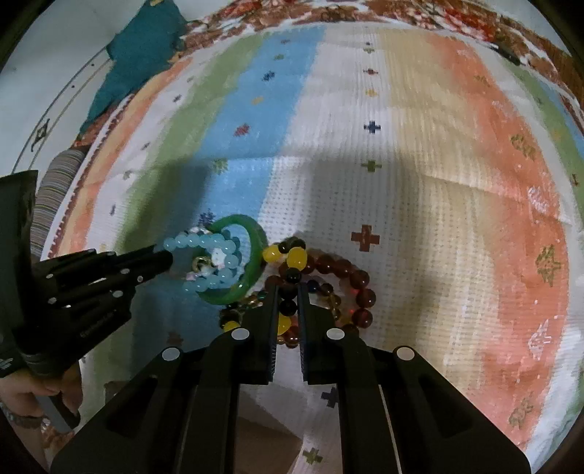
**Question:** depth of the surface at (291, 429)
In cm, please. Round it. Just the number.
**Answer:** 12

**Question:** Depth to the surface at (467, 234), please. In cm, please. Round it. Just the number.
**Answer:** 13

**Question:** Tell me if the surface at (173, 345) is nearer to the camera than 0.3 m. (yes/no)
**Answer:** Yes

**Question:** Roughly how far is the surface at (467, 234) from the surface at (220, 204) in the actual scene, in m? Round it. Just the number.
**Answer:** 0.21

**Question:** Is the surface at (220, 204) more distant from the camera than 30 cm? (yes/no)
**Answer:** No

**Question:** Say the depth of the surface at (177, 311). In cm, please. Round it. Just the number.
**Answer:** 18

